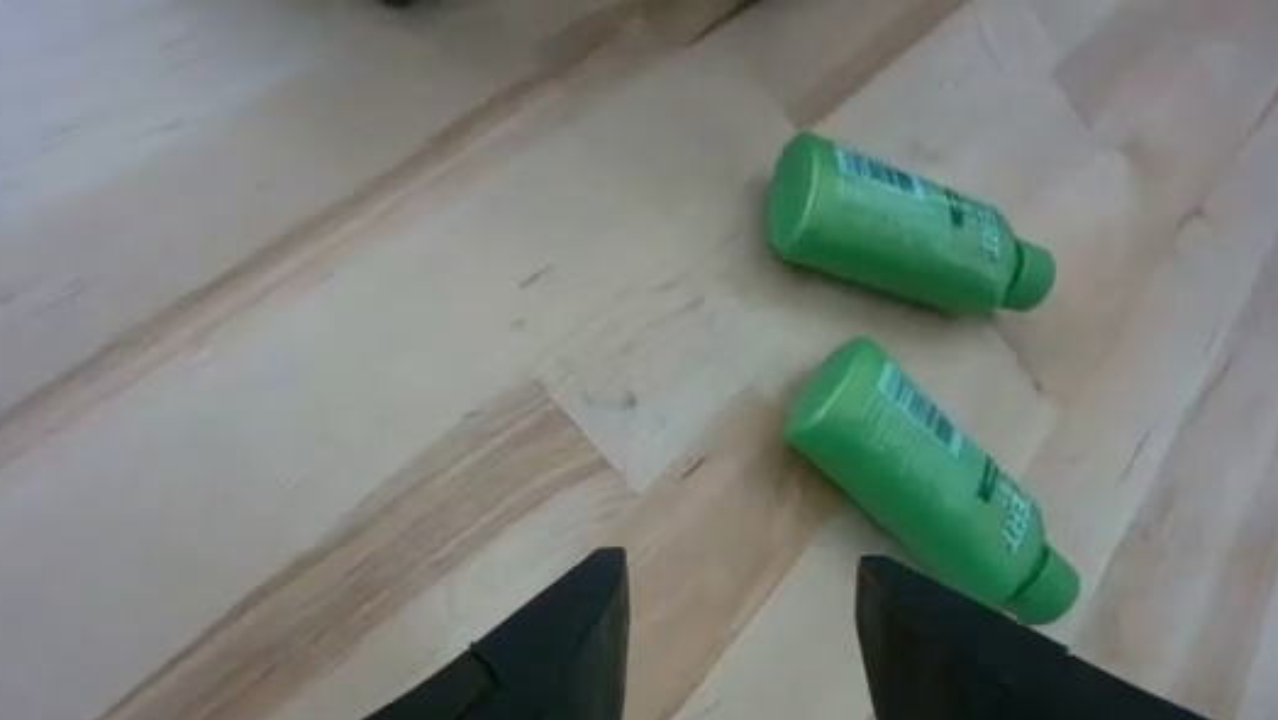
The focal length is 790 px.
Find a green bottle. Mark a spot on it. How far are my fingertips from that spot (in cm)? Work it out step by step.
Where the fingertips would meet: pixel (745, 585), depth ~ 11.0 cm
Green bottle: pixel (874, 228), depth ~ 22.4 cm
Ahead = object depth - fingertip depth = 22.4 - 11.0 = 11.4 cm
Right of the fingertips ~ 4.7 cm
Down from the fingertips ~ -8.1 cm
Distance = sqrt(ahead**2 + right**2 + down**2) = sqrt(11.4**2 + 4.7**2 + (-8.1)**2) = 14.8 cm
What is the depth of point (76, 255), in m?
0.16
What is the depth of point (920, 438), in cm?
21.0
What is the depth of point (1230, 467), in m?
0.31
